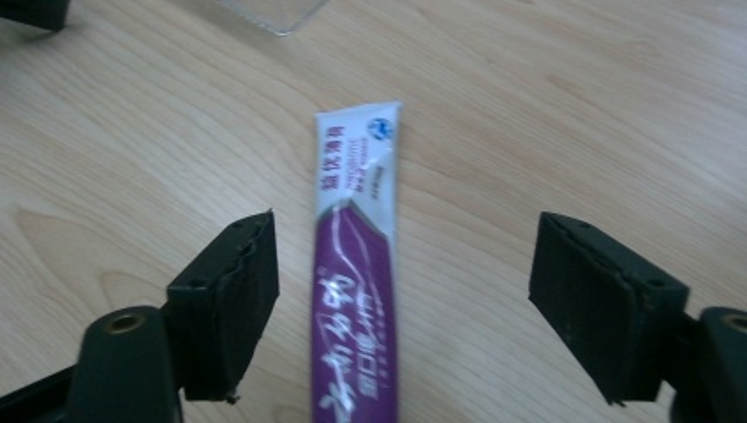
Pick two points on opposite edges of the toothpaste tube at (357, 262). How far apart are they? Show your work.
True span ≈ 3.3 cm
Opposite edges: (314, 262), (392, 263)
Apparent span = √((392 − 314)² + (263 − 262)²) = 78 px
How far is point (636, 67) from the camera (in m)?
0.23
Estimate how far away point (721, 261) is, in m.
0.18
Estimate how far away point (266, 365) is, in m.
0.16
